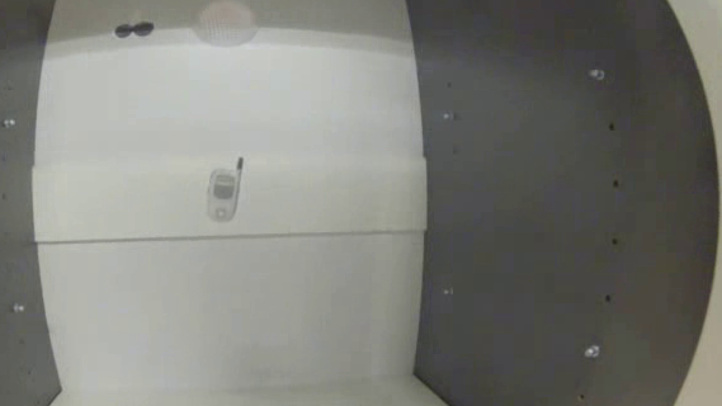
The spot at <188, 397> appears at a camera distance of 317 millimeters.
The distance between the lens and the spot at <217, 149> is 351 millimeters.
The camera is separated from the spot at <250, 293> by 353 millimeters.
In camera coordinates, the spot at <112, 91> has a depth of 322 millimeters.
